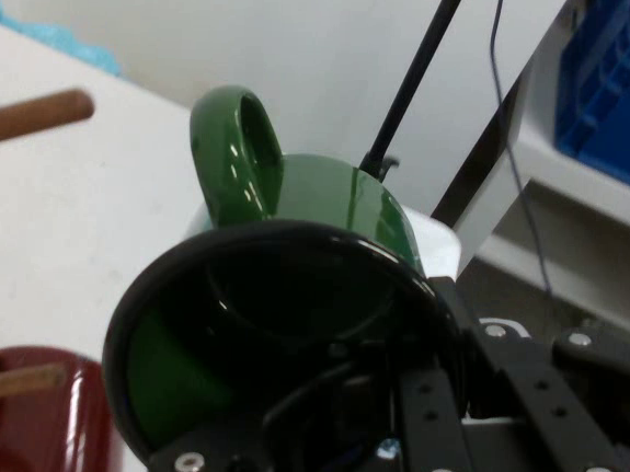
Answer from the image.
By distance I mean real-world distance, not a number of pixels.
Euclidean the spot at pixel (9, 462)–the spot at pixel (480, 93) = 34 in
estimated depth of the spot at pixel (433, 127) = 41 in
the spot at pixel (480, 93) depth (from camera) = 39 in
viewer distance to the spot at pixel (329, 114) = 43 in
distance from the spot at pixel (480, 26) to the spot at pixel (76, 43) = 21 in
